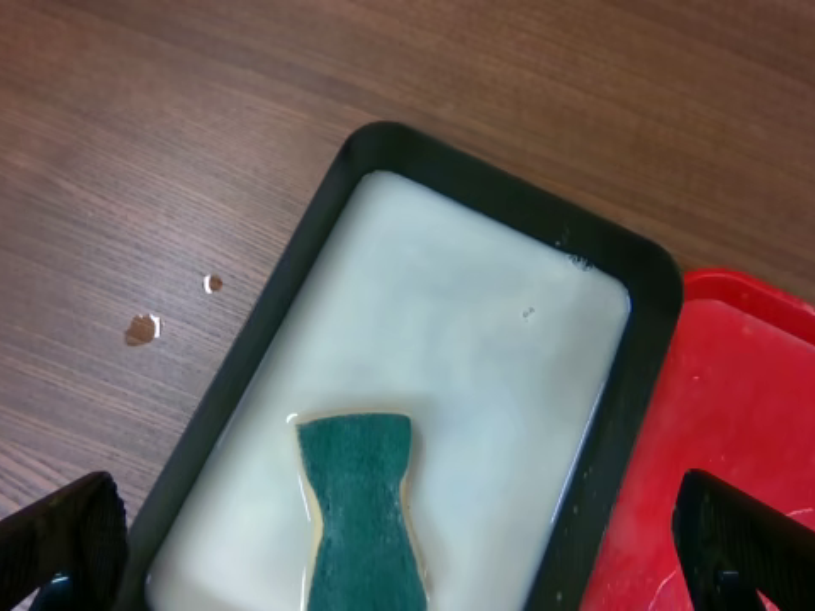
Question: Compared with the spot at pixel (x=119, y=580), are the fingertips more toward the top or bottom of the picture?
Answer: Top.

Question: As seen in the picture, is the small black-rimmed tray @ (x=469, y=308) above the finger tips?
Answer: Yes.

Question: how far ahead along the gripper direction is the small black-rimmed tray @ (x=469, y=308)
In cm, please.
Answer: 20.1 centimetres.

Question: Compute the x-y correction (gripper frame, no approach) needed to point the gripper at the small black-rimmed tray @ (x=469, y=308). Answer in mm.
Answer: 38 millimetres to the right, then 62 millimetres down.

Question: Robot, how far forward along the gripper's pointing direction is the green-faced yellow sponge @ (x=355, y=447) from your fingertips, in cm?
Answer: 12.7 centimetres.

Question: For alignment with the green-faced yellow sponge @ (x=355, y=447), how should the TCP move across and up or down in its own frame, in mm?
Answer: 20 millimetres to the left, then 96 millimetres down.

